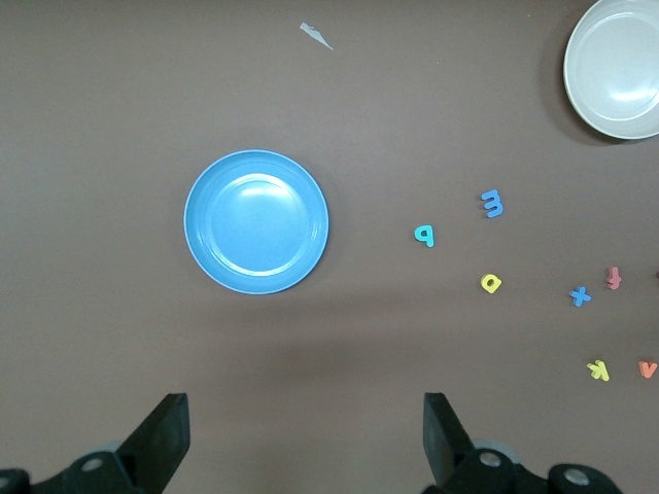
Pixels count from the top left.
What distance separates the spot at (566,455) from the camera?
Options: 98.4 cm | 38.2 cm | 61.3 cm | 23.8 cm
61.3 cm
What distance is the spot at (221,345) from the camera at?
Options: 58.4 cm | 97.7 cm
58.4 cm
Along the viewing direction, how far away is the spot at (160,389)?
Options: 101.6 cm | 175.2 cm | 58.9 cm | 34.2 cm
58.9 cm
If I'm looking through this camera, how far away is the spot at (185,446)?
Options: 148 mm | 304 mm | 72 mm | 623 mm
148 mm
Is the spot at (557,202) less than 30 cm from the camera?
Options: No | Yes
No
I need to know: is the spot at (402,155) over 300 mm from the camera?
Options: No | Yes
Yes
